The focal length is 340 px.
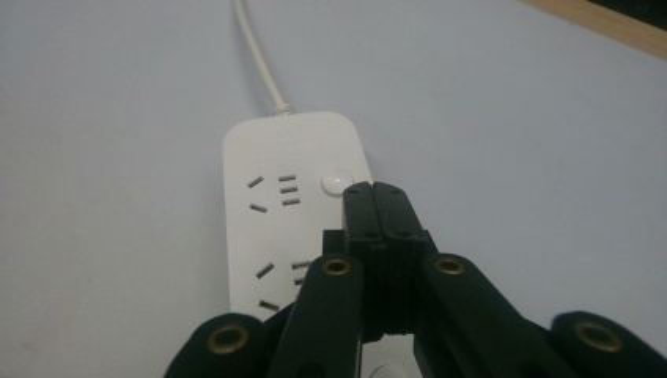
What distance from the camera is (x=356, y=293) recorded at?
0.063m

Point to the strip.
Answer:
[271,229]

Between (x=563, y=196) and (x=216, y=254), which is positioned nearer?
(x=216, y=254)

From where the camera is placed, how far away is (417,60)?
0.254 metres

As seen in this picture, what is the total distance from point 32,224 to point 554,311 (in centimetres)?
25.8

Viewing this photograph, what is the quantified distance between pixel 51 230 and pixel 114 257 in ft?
0.119

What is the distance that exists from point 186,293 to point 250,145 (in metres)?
0.074

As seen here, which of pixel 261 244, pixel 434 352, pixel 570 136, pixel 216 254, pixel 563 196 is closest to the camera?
pixel 434 352

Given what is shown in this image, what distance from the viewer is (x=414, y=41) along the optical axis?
26.6 centimetres

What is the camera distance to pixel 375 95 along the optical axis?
0.758ft

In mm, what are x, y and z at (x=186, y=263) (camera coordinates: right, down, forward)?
(-70, 36, 162)

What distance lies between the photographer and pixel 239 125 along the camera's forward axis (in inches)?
6.62

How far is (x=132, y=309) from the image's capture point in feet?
0.492

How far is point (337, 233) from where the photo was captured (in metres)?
0.092

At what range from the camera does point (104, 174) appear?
185mm

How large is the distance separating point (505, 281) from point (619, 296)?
5.7cm

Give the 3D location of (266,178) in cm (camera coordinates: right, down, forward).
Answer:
(-3.0, -0.4, 15.3)

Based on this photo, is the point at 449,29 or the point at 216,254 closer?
the point at 216,254
